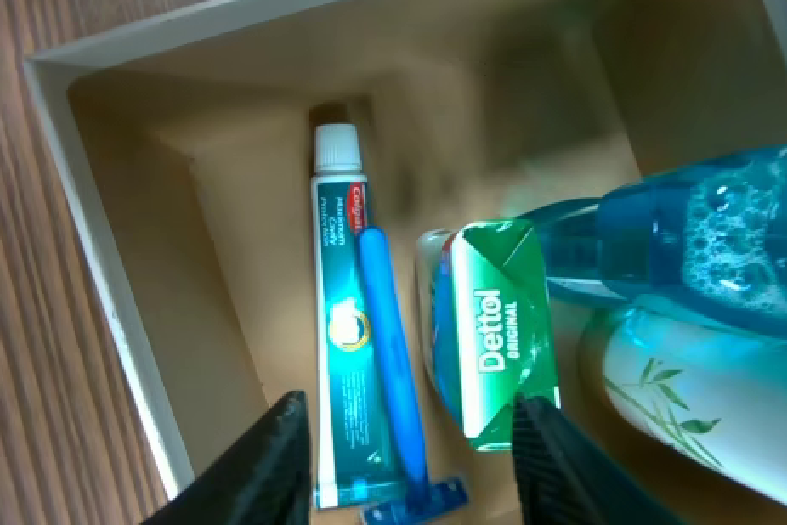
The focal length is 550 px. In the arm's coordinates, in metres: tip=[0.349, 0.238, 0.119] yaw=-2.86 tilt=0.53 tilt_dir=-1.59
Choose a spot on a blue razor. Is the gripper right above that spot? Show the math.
Blue razor: pixel (390, 364)
Going straight down, the gripper lands at: (375, 332)
Gap right in the picture ≈ 0.005 m
Gap up in the picture ≈ -0.012 m
Picture right, in the arm's axes = (cos(yaw), sin(yaw)) = (cos(-2.86), sin(-2.86)) = (-0.961, -0.278)
Picture up, in the arm's axes = (-sin(yaw), cos(yaw)) = (0.278, -0.961)
Move = gap right · picture right + gap up · picture up = 0.005 · (-0.961, -0.278) + (-0.012) · (0.278, -0.961) = (-0.008, 0.010) m
Goal = tip + move = (0.349, 0.238) + (-0.008, 0.010) = (0.341, 0.248) m
Distance to move = √((-0.008)² + 0.010²) = 0.013 m
Lined up (within 0.02 m)? 0.013 < 0.02, so yes
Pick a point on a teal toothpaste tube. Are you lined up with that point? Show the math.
Teal toothpaste tube: pixel (337, 321)
Going straight down, the gripper lands at: (375, 332)
Gap right in the picture ≈ -0.015 m
Gap up in the picture ≈ 0.003 m
Picture right, in the arm's axes = (cos(yaw), sin(yaw)) = (cos(-2.86), sin(-2.86)) = (-0.961, -0.278)
Picture up, in the arm's axes = (-sin(yaw), cos(yaw)) = (0.278, -0.961)
Move = gap right · picture right + gap up · picture up = -0.015 · (-0.961, -0.278) + 0.003 · (0.278, -0.961) = (0.015, 0.001) m
Goal = tip + move = (0.349, 0.238) + (0.015, 0.001) = (0.364, 0.239) m
Distance to move = √(0.015² + 0.001²) = 0.015 m
Lined up (within 0.02 m)? 0.015 < 0.02, so yes
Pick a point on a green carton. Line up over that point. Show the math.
Green carton: pixel (502, 330)
Going straight down, the gripper lands at: (375, 332)
Gap right in the picture ≈ 0.025 m
Gap up in the picture ≈ 0.010 m
Picture right, in the arm's axes = (cos(yaw), sin(yaw)) = (cos(-2.86), sin(-2.86)) = (-0.961, -0.278)
Picture up, in the arm's axes = (-sin(yaw), cos(yaw)) = (0.278, -0.961)
Move = gap right · picture right + gap up · picture up = 0.025 · (-0.961, -0.278) + 0.010 · (0.278, -0.961) = (-0.021, -0.017) m
Goal = tip + move = (0.349, 0.238) + (-0.021, -0.017) = (0.328, 0.221) m
Distance to move = √((-0.021)² + (-0.017)²) = 0.027 m
Lined up before the move (within 0.02 m)? 0.027 ≥ 0.02, so no
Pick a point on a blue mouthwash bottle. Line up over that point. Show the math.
Blue mouthwash bottle: pixel (719, 245)
Going straight down, the gripper lands at: (375, 332)
Gap right in the picture ≈ 0.053 m
Gap up in the picture ≈ 0.031 m
Picture right, in the arm's axes = (cos(yaw), sin(yaw)) = (cos(-2.86), sin(-2.86)) = (-0.961, -0.278)
Picture up, in the arm's axes = (-sin(yaw), cos(yaw)) = (0.278, -0.961)
Move = gap right · picture right + gap up · picture up = 0.053 · (-0.961, -0.278) + 0.031 · (0.278, -0.961) = (-0.042, -0.045) m
Goal = tip + move = (0.349, 0.238) + (-0.042, -0.045) = (0.307, 0.193) m
Distance to move = √((-0.042)² + (-0.045)²) = 0.062 m
Lined up before the move (within 0.02 m)? 0.062 ≥ 0.02, so no
